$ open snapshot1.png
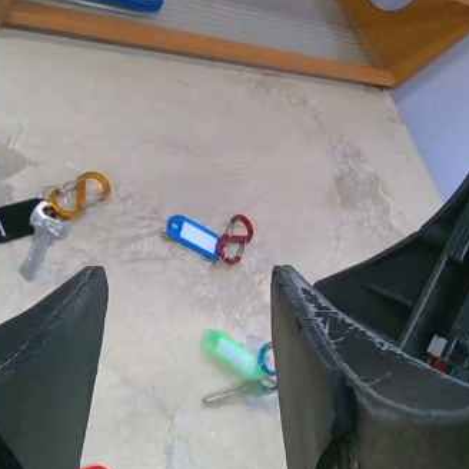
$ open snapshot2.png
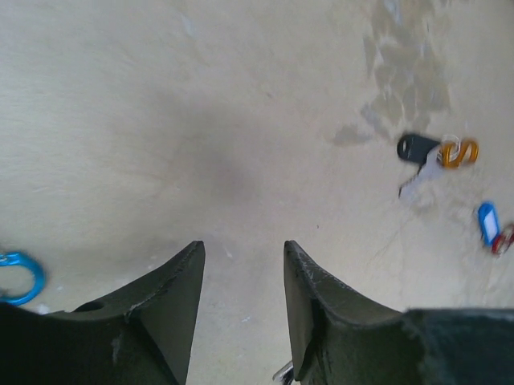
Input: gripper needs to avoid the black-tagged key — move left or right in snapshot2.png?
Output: Left.
